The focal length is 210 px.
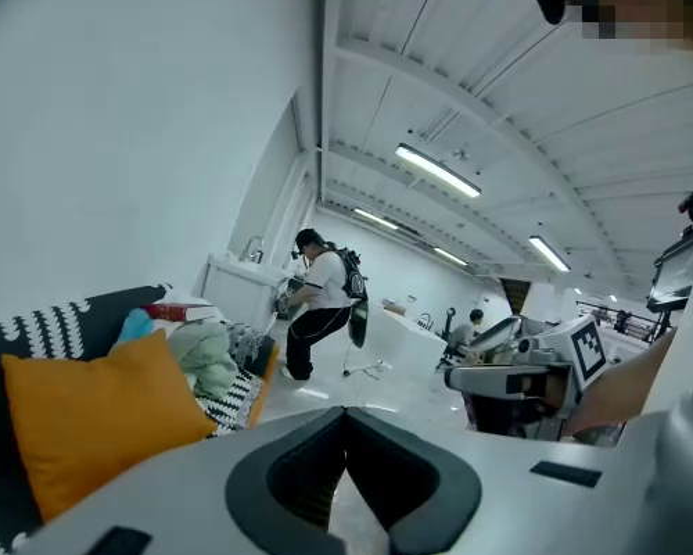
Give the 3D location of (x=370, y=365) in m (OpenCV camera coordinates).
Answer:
(0.316, 1.120, 2.503)

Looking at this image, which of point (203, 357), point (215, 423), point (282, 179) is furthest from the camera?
point (282, 179)

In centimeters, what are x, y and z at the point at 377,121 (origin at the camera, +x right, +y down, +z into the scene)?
(41.0, -206.5, 246.6)

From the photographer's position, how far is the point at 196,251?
1.117 m

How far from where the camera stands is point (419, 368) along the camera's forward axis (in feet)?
9.628

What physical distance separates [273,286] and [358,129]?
8.920ft

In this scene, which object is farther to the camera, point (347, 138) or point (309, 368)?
point (347, 138)

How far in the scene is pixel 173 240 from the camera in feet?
2.873

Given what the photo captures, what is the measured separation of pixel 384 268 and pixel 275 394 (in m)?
3.644

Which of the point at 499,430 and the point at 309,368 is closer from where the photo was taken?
the point at 499,430

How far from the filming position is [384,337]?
325.6 cm

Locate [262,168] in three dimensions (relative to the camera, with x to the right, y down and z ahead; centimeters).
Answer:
(-93.2, -125.2, 218.0)

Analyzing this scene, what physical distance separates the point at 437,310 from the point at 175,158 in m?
4.782

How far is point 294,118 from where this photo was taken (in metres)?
2.407

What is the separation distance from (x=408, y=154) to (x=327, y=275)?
1926 millimetres

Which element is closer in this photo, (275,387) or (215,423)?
(215,423)

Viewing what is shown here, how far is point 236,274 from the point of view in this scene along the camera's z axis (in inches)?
52.40

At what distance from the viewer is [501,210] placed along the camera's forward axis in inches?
121.98

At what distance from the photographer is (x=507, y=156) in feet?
6.384

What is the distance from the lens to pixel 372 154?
3357 mm

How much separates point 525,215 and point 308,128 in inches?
140.40

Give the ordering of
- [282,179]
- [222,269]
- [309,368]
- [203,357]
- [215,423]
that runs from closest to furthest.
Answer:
[215,423]
[203,357]
[222,269]
[309,368]
[282,179]

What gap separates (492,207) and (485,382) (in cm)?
405.9
